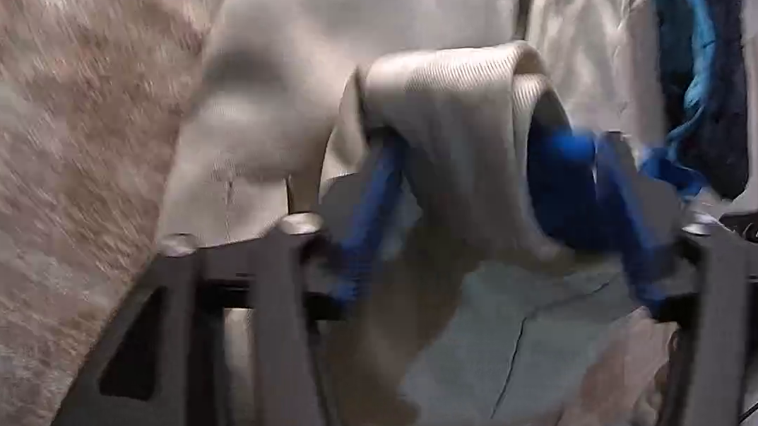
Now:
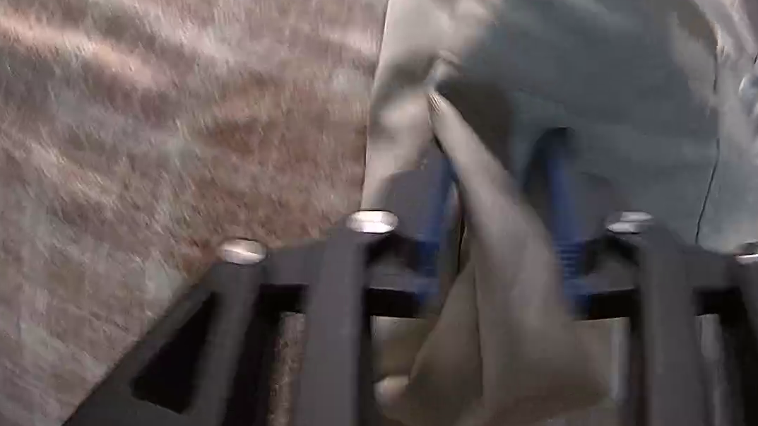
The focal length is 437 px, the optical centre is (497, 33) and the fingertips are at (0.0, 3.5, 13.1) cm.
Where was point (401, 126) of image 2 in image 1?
[223, 116]
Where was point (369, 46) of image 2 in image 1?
[201, 19]
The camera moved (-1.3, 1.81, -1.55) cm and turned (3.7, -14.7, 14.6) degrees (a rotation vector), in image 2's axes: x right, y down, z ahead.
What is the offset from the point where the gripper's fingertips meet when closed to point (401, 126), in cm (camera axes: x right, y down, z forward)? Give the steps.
In image 1: (223, 116)
Lens distortion: too large to triangulate
Depth ≈ 13.3 cm
Right of the camera = (x − centre x) × depth / focal length = (401 − 497) × 13.3 / 437 = -2.9 cm
Down from the camera = (y − centre y) × depth / focal length = (126 − 33) × 13.3 / 437 = 2.8 cm
Offset = (right, down, depth) − fingertips = (-2.9, 2.8, 13.3) − (0.0, 3.5, 13.1) = (-2.9, -0.7, 0.2) cm
Is that point where the fingertips would close? maybe
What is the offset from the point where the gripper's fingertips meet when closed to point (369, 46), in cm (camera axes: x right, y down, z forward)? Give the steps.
In image 1: (201, 19)
Lens distortion: too large to triangulate
Depth ≈ 14.7 cm
Right of the camera = (x − centre x) × depth / focal length = (369 − 497) × 14.7 / 437 = -4.3 cm
Down from the camera = (y − centre y) × depth / focal length = (46 − 33) × 14.7 / 437 = 0.4 cm
Offset = (right, down, depth) − fingertips = (-4.3, 0.4, 14.7) − (0.0, 3.5, 13.1) = (-4.3, -3.1, 1.6) cm
Is that point where the fingertips would close? no
